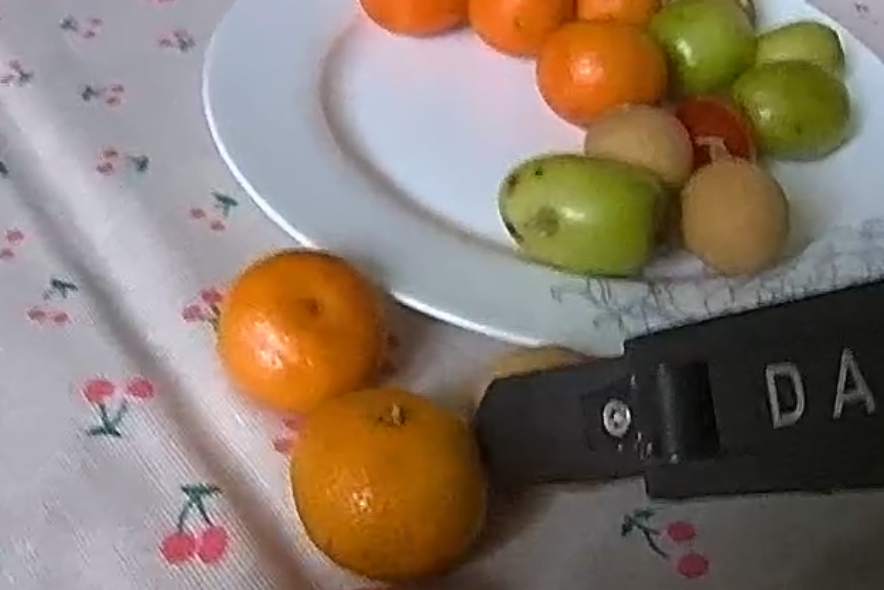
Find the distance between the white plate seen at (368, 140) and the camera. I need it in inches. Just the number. 10.1
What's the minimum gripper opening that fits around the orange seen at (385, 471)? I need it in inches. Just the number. 1.2
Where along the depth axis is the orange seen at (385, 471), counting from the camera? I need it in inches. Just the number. 6.7
